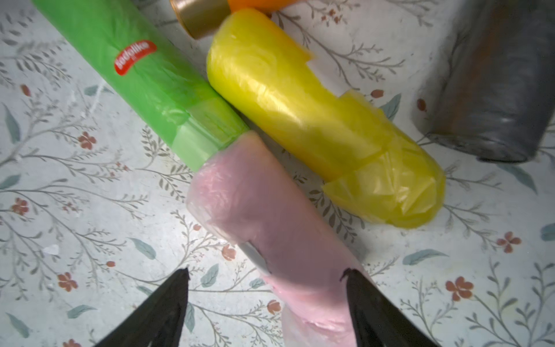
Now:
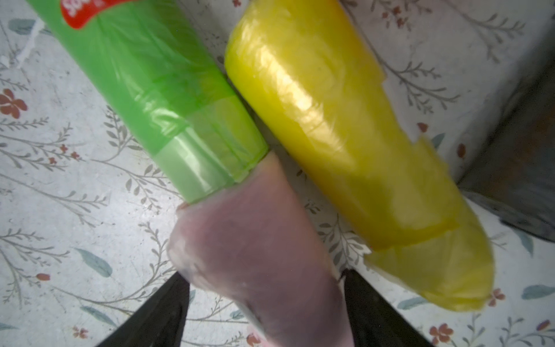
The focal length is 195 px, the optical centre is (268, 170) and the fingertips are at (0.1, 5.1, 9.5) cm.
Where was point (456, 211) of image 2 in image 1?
[388, 140]
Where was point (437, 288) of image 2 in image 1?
[390, 208]
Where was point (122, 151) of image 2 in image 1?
[155, 159]
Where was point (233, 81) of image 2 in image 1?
[215, 89]
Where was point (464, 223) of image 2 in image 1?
[397, 148]
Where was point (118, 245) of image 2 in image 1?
[158, 231]
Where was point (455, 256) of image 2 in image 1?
[395, 176]
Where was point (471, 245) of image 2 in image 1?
[409, 166]
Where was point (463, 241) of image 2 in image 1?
[400, 164]
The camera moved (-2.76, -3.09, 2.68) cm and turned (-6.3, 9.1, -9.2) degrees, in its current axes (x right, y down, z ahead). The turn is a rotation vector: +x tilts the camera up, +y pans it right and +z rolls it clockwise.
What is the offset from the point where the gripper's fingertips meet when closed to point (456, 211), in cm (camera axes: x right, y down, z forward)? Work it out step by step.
Same point in image 1: (388, 140)
Lens distortion: small
With the camera's turn undone = (388, 140) rotated by (6.3, -9.1, 9.2) degrees = (355, 137)
Shift in x = 355 - 456 = -101 px
Pixels from centre = 355 - 268 = 87 px
Depth = (focal length * move right - pixels from centre * move ahead) / shift = (195 * (-2.76) - 87 * 2.68) / (-101) = (-538.2 - 233.16) / (-101) = -771.36 / (-101) = 7.6 cm
Right of the camera = (x - centre x) * depth / focal length = (456 - 268) * 7.6 / 195 = 7.3 cm
Down from the camera = (y - centre y) * depth / focal length = (211 - 170) * 7.6 / 195 = 1.6 cm
Offset = (right, down, depth) - fingertips = (7.3, 1.6, 7.6) - (0.1, 5.1, 9.5) = (7.2, -3.5, -1.9) cm
Between the fingers? no
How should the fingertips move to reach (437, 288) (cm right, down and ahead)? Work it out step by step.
Same point in image 1: (390, 208)
Lens distortion: small
With the camera's turn undone = (390, 208) rotated by (6.3, -9.1, 9.2) degrees = (344, 199)
Shift in x = 344 - 437 = -93 px
Pixels from centre = 344 - 268 = 76 px
Depth = (focal length * move right - pixels from centre * move ahead) / shift = (195 * (-2.76) - 76 * 2.68) / (-93) = (-538.2 - 203.68) / (-93) = -741.88 / (-93) = 8.0 cm
Right of the camera: about 7.0 cm
Down from the camera: about 4.5 cm
Offset = (right, down, depth) - fingertips = (7.0, 4.5, 8.0) - (0.1, 5.1, 9.5) = (6.9, -0.6, -1.5) cm
Between the fingers? no
